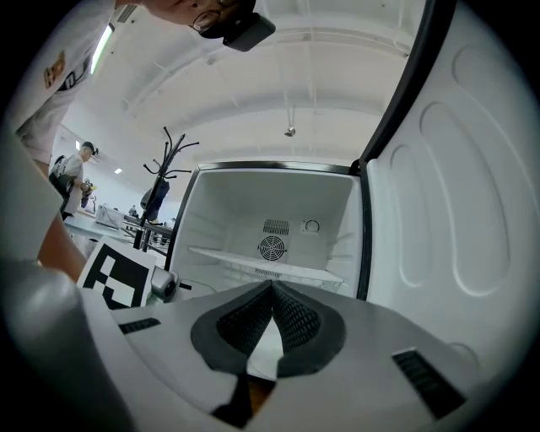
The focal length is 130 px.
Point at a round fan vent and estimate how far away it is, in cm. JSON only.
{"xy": [272, 247], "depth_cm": 44.1}
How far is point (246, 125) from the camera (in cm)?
283.6
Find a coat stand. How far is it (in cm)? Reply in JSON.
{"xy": [170, 155], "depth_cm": 92.9}
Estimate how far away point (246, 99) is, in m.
2.21
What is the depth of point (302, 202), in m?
0.36
